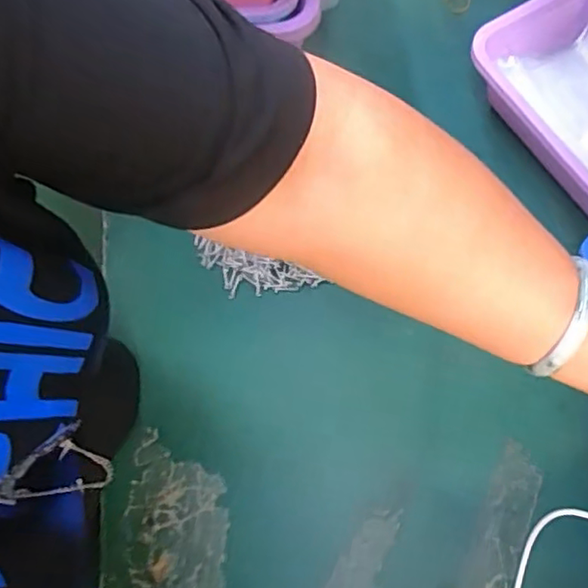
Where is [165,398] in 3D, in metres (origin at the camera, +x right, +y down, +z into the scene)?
(-0.110, 0.097, 0.549)

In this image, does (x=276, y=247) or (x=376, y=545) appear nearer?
(x=276, y=247)

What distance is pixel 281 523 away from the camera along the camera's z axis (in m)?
0.48

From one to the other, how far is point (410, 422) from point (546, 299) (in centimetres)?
24.8

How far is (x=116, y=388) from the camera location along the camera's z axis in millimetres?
558

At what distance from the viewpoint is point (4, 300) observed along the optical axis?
224 millimetres

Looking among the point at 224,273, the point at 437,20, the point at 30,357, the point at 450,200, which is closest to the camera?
the point at 30,357

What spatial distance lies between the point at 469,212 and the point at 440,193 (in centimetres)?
1.7

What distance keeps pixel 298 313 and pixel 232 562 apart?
223 millimetres

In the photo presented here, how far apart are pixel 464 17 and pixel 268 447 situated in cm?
52.8

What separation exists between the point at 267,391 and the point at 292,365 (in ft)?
0.10

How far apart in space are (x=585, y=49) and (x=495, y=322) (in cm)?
47.5

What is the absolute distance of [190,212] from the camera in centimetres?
25.5

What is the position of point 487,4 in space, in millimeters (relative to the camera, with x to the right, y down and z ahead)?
(224, -324, 680)

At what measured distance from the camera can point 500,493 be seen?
1.516 feet

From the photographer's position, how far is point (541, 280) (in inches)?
10.73

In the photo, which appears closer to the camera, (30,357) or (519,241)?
(30,357)

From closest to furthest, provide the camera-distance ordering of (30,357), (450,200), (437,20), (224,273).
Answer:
(30,357)
(450,200)
(224,273)
(437,20)

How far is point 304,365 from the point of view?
0.54 metres

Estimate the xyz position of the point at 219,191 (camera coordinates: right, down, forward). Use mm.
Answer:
(-26, -38, 245)

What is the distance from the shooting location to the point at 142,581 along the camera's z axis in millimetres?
479

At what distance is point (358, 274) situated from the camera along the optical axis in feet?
0.94

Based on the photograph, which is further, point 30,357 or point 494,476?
point 494,476
